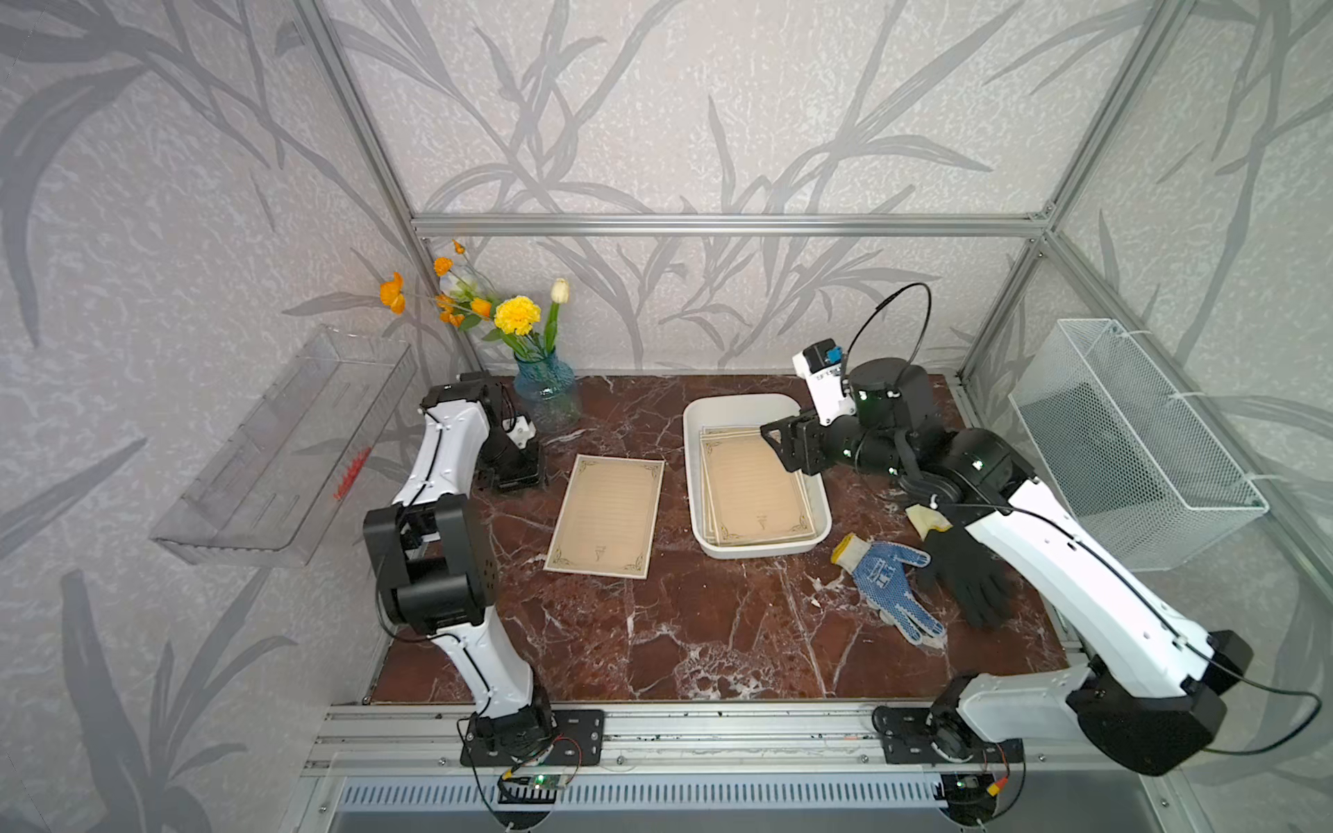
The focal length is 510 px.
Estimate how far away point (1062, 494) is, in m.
0.79
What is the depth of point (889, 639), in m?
0.85
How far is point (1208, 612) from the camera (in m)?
0.69
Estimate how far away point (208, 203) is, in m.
0.59
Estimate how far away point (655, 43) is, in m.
0.77
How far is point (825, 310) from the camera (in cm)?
114.7
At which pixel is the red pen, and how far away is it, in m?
(349, 477), 0.667 m
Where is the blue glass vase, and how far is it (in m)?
(548, 390), 1.045 m
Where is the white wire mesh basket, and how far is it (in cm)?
(1173, 500), 59.7 cm
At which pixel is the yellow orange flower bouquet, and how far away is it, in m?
(463, 298), 1.020 m
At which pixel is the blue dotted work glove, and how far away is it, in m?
(879, 570), 0.916 m
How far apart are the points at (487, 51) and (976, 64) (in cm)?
74.4
